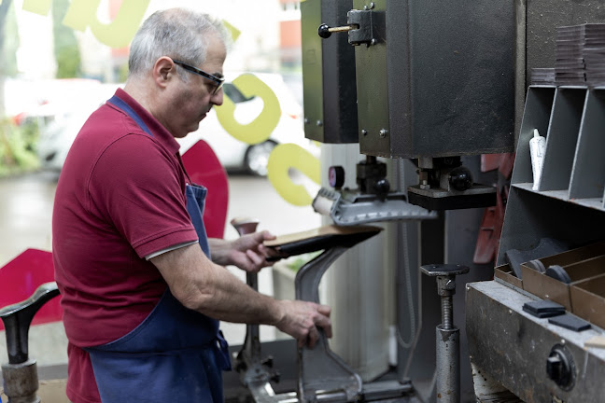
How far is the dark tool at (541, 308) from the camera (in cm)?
149.8
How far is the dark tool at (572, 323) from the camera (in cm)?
143.8
